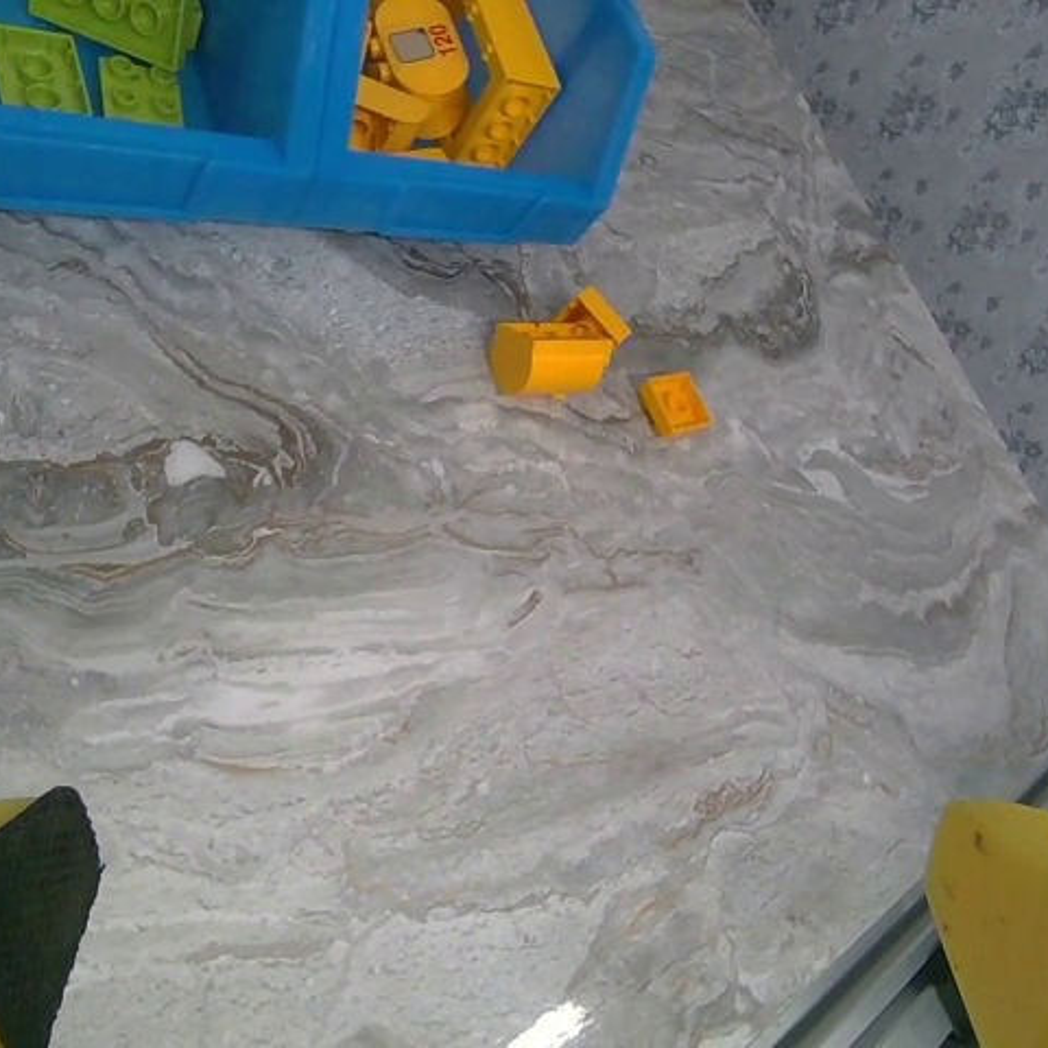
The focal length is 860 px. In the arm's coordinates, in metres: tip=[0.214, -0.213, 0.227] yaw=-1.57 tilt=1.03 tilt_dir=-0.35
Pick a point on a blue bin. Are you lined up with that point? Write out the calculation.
Blue bin: pixel (110, 164)
Spot straight below the gripper: (163, 929)
Error right in the image ≈ -0.069 m
Error up in the image ≈ 0.238 m
Image right, in the arm's axes = (cos(yaw), sin(yaw)) = (cos(-1.57), sin(-1.57)) = (0.001, -1.000)
Image up, in the arm's axes = (-sin(yaw), cos(yaw)) = (1.000, 0.001)
Move = error right × image right + error up × image up = -0.069 × (0.001, -1.000) + 0.238 × (1.000, 0.001) = (0.238, 0.069) m
Target = tip + move = (0.214, -0.213) + (0.238, 0.069) = (0.452, -0.144) m
Distance to move = √(0.238² + 0.069²) = 0.248 m
Lined up (within 0.02 m)? 0.248 ≥ 0.02, so no
